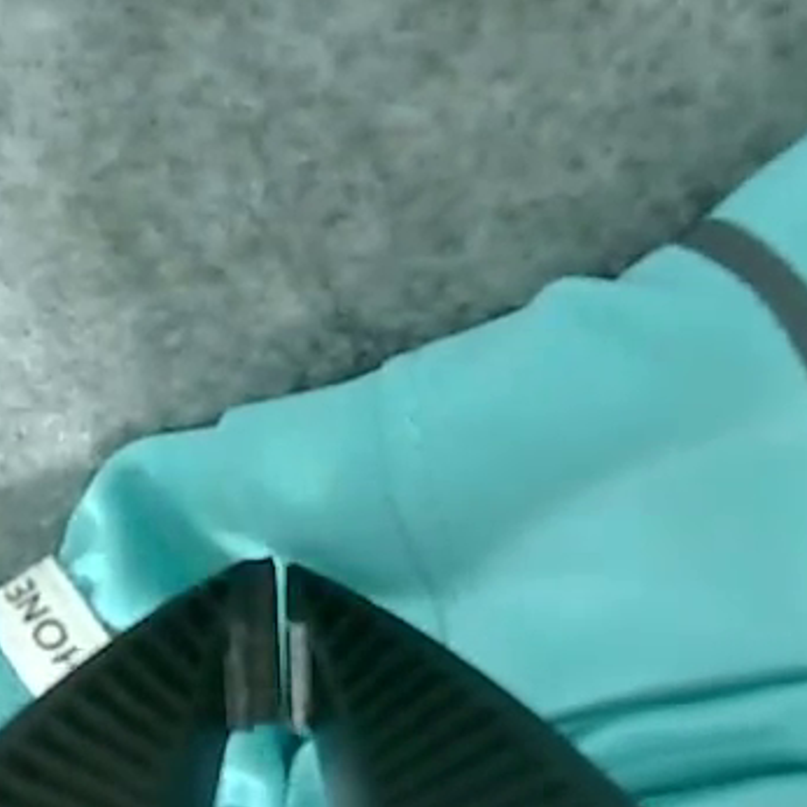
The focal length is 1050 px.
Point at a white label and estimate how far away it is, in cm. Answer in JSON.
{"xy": [40, 626], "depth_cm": 12.1}
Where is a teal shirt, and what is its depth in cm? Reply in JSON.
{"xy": [712, 525], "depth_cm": 11.9}
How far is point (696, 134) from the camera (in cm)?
11.3
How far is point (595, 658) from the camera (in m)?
0.12
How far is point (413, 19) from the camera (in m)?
0.11
